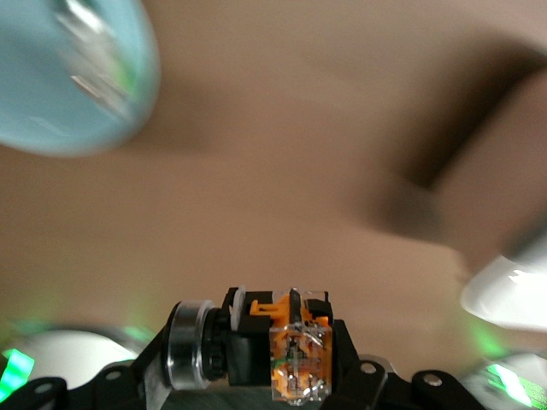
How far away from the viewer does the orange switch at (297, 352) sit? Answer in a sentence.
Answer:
The camera is separated from the orange switch at (297, 352) by 12.4cm.
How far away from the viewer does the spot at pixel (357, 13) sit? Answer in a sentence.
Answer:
The camera is separated from the spot at pixel (357, 13) by 26.1cm.
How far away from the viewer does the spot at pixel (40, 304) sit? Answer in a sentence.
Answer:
The camera is separated from the spot at pixel (40, 304) by 45.9cm.
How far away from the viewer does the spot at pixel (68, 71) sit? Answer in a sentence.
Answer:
The camera is separated from the spot at pixel (68, 71) by 26.1cm.
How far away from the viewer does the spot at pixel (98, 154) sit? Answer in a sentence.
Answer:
The camera is separated from the spot at pixel (98, 154) by 31.5cm.
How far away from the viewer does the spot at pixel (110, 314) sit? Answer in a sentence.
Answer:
The camera is separated from the spot at pixel (110, 314) by 49.6cm.
